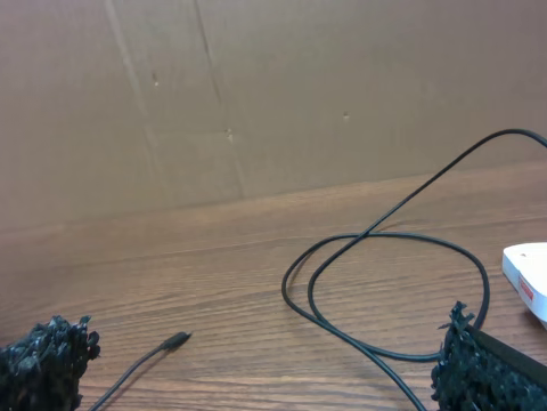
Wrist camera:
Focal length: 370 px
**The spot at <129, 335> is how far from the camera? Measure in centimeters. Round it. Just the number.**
39

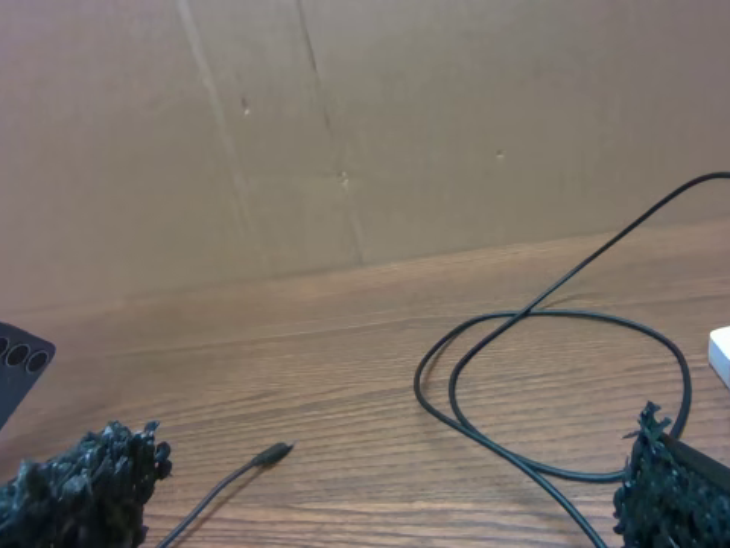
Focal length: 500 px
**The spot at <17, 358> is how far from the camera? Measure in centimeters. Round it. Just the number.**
29

